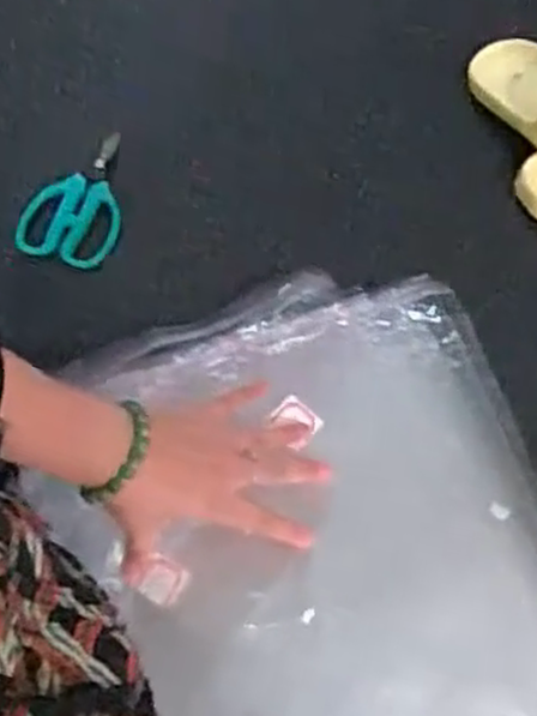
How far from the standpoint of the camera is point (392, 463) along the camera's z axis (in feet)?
2.27

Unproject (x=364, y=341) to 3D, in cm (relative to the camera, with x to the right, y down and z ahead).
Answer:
(7.7, -1.4, 73.0)

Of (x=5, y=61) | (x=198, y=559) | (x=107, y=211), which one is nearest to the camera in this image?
(x=198, y=559)

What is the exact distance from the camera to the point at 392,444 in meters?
0.70

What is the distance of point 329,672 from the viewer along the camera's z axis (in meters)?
0.63

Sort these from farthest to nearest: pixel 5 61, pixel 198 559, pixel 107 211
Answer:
pixel 5 61 → pixel 107 211 → pixel 198 559

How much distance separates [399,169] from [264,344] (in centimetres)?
37.8

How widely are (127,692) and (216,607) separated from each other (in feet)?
0.82

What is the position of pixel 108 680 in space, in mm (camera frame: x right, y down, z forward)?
(-67, 136, 395)

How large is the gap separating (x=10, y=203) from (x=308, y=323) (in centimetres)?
99.6

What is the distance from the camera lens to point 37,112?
1.43 m

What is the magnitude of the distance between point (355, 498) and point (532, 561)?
0.444ft

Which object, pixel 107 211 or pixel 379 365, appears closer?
pixel 379 365

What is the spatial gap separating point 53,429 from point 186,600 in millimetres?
182

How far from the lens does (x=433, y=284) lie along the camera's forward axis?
0.74 meters

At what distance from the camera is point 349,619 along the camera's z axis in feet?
2.12

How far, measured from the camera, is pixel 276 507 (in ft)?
2.14

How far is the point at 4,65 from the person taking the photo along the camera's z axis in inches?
54.74

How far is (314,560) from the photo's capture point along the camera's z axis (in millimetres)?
666

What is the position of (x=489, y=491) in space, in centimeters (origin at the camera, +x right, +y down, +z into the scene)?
(16.4, 9.8, 67.6)

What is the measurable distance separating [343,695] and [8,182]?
1.17 m
